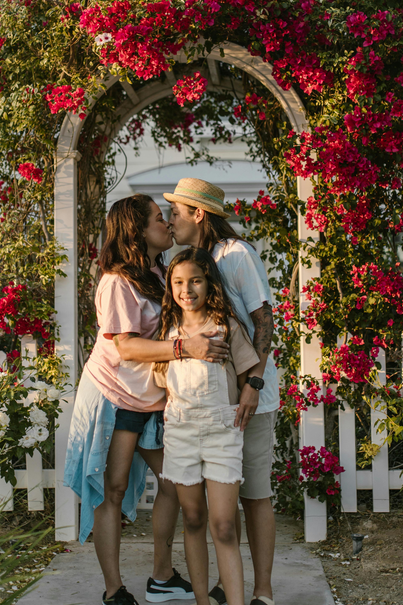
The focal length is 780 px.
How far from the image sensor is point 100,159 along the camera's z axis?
4903mm

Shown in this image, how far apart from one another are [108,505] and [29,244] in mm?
1780

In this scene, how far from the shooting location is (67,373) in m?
4.29

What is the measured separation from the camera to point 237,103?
5.42 meters

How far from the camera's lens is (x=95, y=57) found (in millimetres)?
4112

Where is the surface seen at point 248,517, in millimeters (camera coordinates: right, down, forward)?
(177, 823, 3086)

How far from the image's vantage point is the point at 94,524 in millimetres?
3170

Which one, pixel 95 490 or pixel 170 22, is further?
pixel 170 22

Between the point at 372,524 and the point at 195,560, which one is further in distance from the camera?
the point at 372,524

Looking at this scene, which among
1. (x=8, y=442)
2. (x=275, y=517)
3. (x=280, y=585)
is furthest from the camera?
(x=275, y=517)

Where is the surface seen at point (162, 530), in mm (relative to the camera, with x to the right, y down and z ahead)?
(-159, 914, 3217)

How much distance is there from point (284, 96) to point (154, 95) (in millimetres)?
1097

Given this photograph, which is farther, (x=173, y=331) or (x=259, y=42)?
(x=259, y=42)

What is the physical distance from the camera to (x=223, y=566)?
2.71 metres

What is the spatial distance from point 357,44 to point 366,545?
2.53 m

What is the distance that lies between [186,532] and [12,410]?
1603 millimetres

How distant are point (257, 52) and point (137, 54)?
2.15 feet

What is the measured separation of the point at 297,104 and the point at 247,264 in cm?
160

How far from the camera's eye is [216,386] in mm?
2732

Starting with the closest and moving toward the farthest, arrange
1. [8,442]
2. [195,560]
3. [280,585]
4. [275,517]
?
[195,560] < [280,585] < [8,442] < [275,517]

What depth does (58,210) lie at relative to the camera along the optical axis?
14.2 ft

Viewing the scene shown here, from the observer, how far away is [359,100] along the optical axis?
3821mm

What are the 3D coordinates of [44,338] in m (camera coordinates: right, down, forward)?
(-0.88, 0.20, 4.35)
